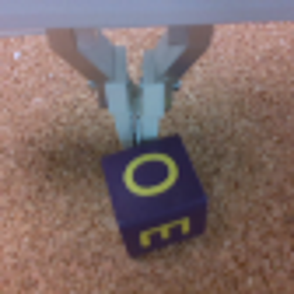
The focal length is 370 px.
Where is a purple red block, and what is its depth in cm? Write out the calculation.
Location: (152, 194)
Edges: (113, 209), (194, 179)
Size in pixels = sqrt((194 - 113)^2 + (209 - 179)^2) = 86 px
True size: about 3.3 cm
Depth = focal length * true size / size in pixels = 370 * 3.3 / 86 = 14.2 cm
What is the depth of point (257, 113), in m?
0.20
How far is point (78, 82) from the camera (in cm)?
22.6
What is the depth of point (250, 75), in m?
0.22
